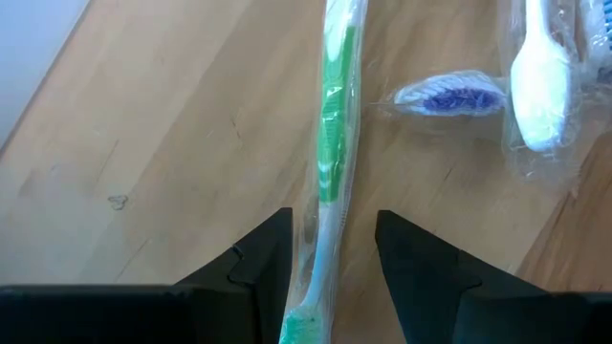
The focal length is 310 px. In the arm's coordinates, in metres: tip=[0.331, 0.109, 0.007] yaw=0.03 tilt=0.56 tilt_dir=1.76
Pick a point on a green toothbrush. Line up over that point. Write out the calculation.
Green toothbrush: at (307, 325)
Where the gripper would land: (336, 228)
Error right in the image ≈ -0.010 m
Error up in the image ≈ -0.032 m
Image right, in the arm's axes = (cos(yaw), sin(yaw)) = (cos(0.03), sin(0.03)) = (1.000, 0.030)
Image up, in the arm's axes = (-sin(yaw), cos(yaw)) = (-0.030, 1.000)
Move = error right × image right + error up × image up = -0.010 × (1.000, 0.030) + (-0.032) × (-0.030, 1.000) = (-0.009, -0.032) m
New position = tip + move = (0.331, 0.109) + (-0.009, -0.032) = (0.322, 0.077) m
Distance to move = √((-0.009)² + (-0.032)²) = 0.033 m
Lined up to begin with (within 0.02 m)? 0.033 ≥ 0.02, so no
